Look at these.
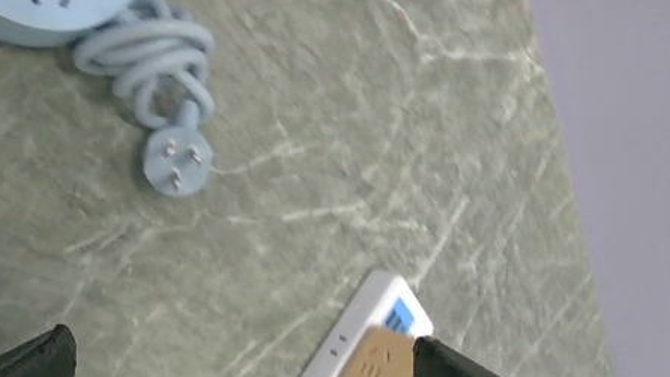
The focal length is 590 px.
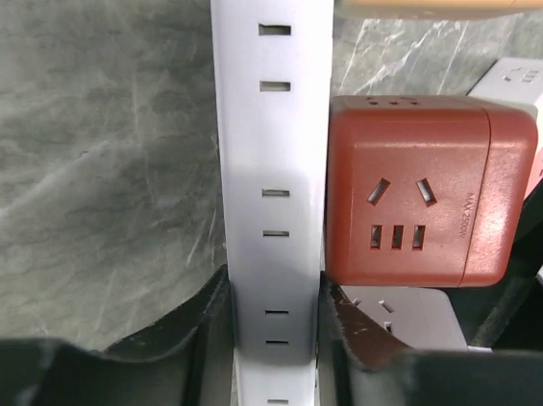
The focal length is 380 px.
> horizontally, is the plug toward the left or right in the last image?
right
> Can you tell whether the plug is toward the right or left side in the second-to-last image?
left
